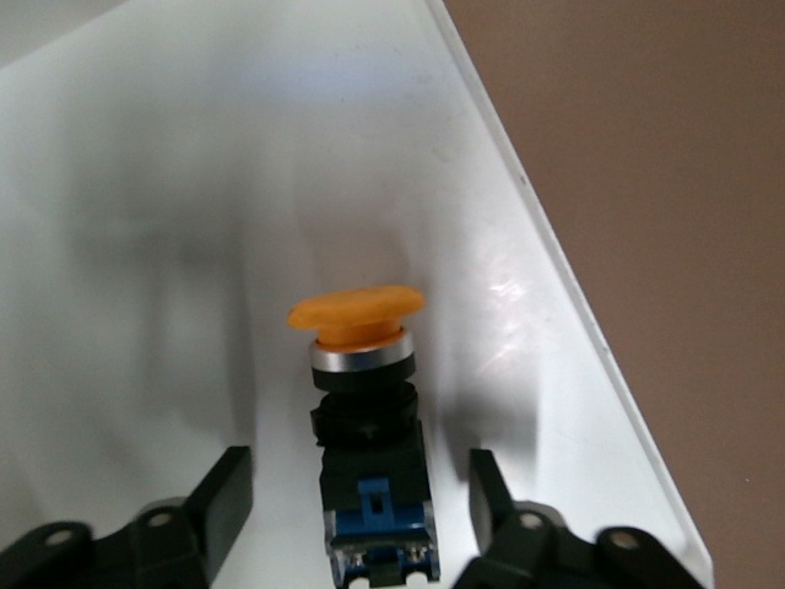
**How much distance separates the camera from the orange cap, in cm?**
12.8

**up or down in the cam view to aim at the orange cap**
up

